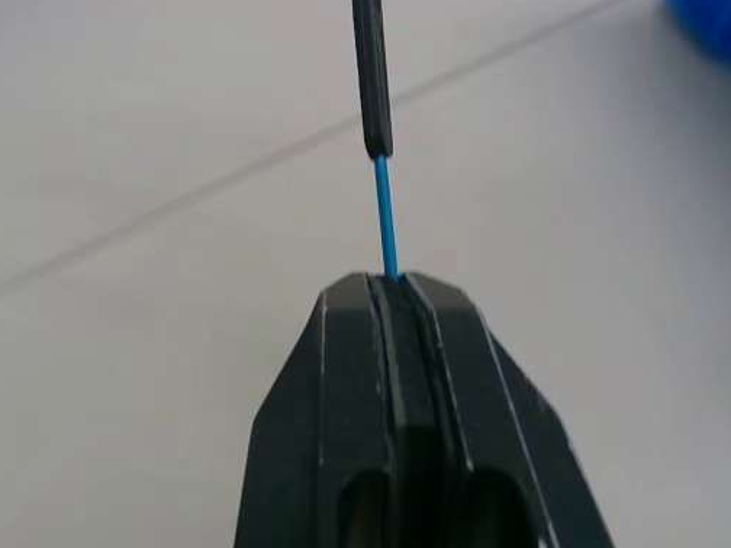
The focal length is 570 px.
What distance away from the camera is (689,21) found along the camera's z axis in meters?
0.231

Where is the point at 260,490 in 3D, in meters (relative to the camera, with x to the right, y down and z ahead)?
(-0.011, 0.022, 0.057)

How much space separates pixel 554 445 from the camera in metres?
0.059

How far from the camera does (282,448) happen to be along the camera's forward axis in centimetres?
5.9

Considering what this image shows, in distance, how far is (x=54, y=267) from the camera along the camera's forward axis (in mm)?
198

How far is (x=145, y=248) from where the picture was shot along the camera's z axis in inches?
7.71

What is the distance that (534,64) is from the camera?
0.748ft

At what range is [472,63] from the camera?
0.231 metres

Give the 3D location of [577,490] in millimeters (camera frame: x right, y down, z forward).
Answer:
(22, 22, 57)

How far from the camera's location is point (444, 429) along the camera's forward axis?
0.195ft

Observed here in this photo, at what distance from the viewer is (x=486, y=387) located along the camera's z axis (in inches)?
2.45
